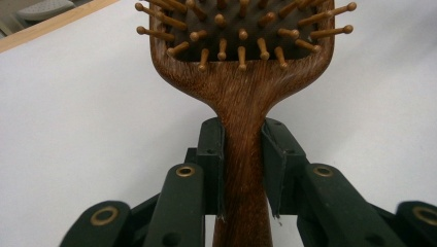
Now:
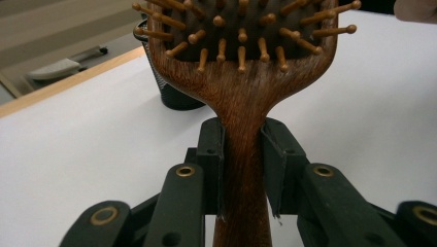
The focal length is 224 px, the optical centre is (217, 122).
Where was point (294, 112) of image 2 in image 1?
[340, 53]
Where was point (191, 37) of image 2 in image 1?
moved
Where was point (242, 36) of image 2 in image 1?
moved
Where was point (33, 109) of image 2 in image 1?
[36, 44]
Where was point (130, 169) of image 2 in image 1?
[156, 110]
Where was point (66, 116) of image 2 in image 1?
[75, 53]
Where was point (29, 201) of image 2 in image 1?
[50, 141]
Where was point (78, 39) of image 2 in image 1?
out of view
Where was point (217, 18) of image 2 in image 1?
moved
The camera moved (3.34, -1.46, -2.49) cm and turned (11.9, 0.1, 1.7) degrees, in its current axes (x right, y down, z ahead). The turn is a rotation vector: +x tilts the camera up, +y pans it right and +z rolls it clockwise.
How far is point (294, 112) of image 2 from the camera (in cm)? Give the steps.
Same point in image 1: (340, 53)
Lens distortion: small
Without the rotation = (340, 53) rotated by (-11.9, -0.1, -1.7) degrees = (333, 98)
Parallax in x = 333 − 294 = 39 px
Pixels from centre = 333 − 217 = 116 px
Depth = (focal length × move right − pixels from centre × move ahead) ÷ parallax = (224 × 3.34 − 116 × (-2.49)) ÷ 39 = (748.16 − (-288.84)) ÷ 39 = 1037 ÷ 39 = 26.6 cm
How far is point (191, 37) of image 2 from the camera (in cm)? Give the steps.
Same point in image 1: it moved, so can't triangulate
Depth by eye ≈ 8.3 cm
